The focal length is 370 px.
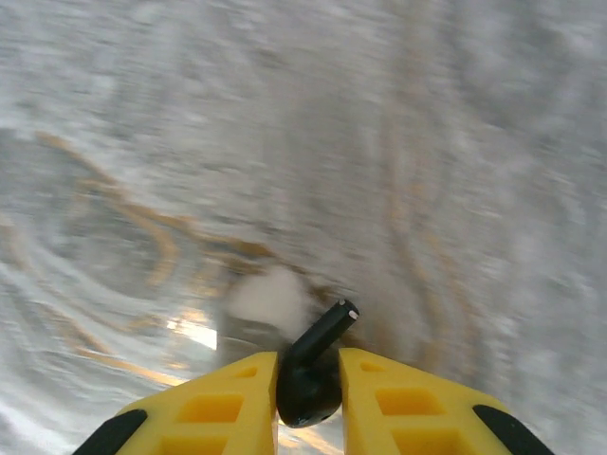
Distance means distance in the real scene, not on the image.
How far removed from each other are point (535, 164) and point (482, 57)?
27 millimetres

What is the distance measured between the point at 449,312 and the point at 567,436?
48 mm

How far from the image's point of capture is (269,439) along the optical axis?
0.242 feet

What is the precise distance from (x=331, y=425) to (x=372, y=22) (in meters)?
0.099

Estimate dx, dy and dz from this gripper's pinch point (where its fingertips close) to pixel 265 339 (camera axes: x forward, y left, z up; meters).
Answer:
(0.001, 0.011, 0.007)

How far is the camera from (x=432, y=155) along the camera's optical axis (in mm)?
84

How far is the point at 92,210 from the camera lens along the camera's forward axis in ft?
0.293

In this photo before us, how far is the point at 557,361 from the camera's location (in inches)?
3.64

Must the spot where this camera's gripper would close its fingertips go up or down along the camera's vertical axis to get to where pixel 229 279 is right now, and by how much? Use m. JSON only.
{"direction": "up", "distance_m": 0.023}

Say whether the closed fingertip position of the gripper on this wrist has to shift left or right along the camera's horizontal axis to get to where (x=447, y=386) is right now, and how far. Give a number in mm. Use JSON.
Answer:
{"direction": "right", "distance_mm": 26}

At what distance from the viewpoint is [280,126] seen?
0.084 metres

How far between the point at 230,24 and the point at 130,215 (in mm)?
50

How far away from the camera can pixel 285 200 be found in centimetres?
8.7

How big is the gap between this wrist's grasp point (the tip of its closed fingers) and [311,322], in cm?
1.2

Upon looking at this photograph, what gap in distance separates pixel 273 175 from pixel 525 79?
0.059 m

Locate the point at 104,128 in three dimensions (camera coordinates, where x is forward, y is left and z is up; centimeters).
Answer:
(8.5, 4.6, 2.3)

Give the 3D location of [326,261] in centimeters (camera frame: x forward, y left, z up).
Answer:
(9.0, -0.5, -0.8)

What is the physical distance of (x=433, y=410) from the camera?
0.068 meters

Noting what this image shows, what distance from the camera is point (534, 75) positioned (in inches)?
3.13

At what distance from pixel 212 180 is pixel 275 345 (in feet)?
0.145

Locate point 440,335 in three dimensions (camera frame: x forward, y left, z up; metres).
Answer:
(0.092, -0.034, -0.027)

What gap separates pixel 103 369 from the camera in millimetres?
98
